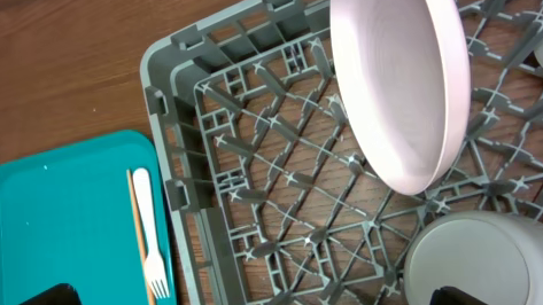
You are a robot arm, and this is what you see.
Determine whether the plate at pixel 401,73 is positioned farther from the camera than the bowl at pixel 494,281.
yes

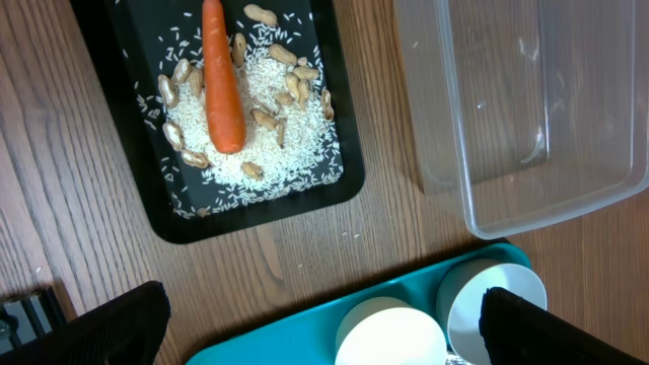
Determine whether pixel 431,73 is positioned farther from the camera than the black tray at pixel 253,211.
no

